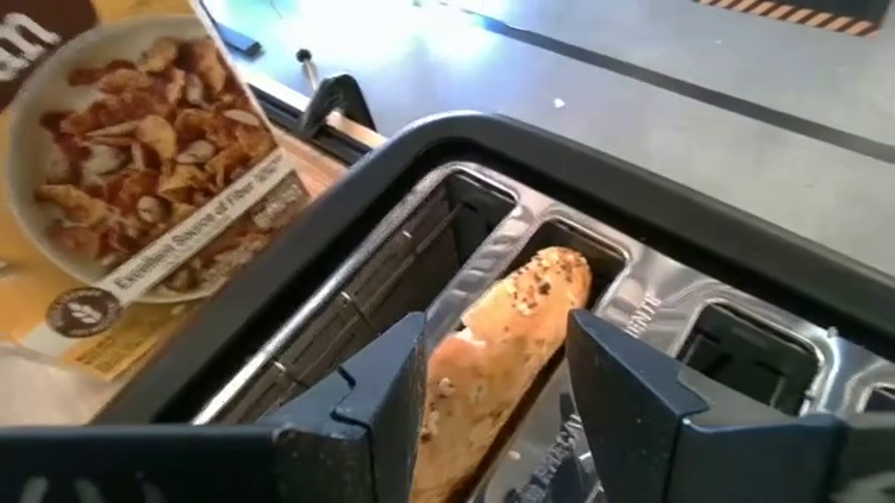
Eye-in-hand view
whats the distance gripper tips -> the bagel at (497, 348)
No need to be exact.
approx 11 mm
